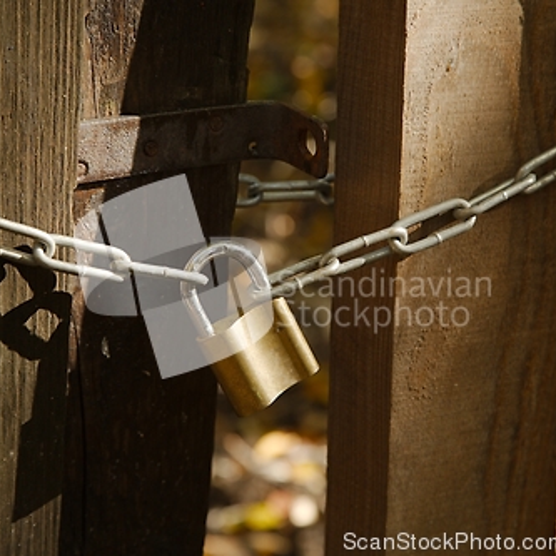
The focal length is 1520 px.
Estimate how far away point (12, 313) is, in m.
0.62
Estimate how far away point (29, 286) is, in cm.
62.6
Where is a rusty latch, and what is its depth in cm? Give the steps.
Location: (201, 139)
Edge pixels: (77, 152), (324, 132)
Size in the image = sqrt((324 - 77)**2 + (152 - 132)**2) = 248 px
Actual size ~ 10.9 cm
Depth = focal length * actual size / size in the image = 1520 * 10.9 / 248 = 66.8 cm
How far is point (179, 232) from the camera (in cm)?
67.9
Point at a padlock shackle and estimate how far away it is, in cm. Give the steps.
Location: (206, 259)
Edge pixels: (187, 311), (247, 249)
Size in the image = sqrt((247 - 187)**2 + (311 - 249)**2) = 86 px
Actual size ~ 3.6 cm
Depth = focal length * actual size / size in the image = 1520 * 3.6 / 86 = 63.6 cm
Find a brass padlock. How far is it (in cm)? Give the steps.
Location: (251, 338)
Edge pixels: (209, 246), (276, 398)
Size in the image = sqrt((276 - 209)**2 + (398 - 246)**2) = 166 px
Actual size ~ 7.1 cm
Depth = focal length * actual size / size in the image = 1520 * 7.1 / 166 = 65.0 cm
